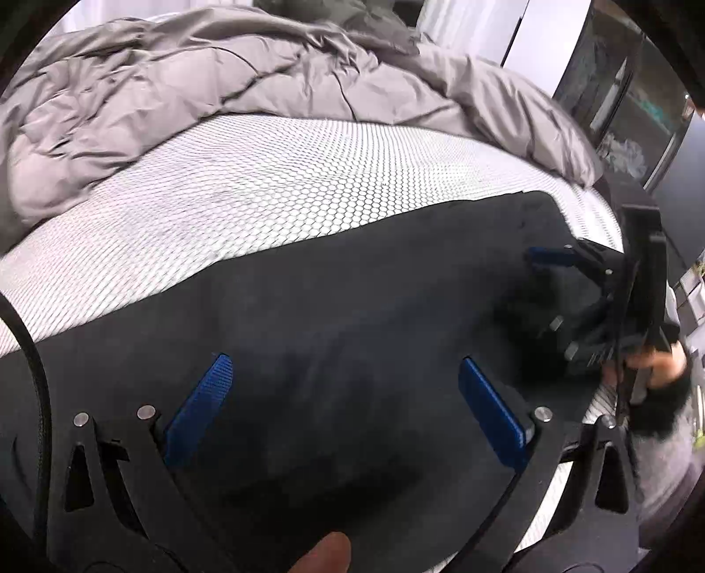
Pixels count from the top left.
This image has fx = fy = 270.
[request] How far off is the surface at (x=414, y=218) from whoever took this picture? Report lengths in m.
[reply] 0.275
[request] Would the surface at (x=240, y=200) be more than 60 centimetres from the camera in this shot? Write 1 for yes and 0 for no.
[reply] 0
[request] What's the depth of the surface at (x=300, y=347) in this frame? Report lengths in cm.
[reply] 18.1
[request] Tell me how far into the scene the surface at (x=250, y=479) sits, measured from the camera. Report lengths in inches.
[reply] 4.8
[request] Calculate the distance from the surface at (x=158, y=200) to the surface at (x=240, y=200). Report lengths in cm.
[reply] 10.7
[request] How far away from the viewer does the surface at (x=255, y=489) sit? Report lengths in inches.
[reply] 4.6
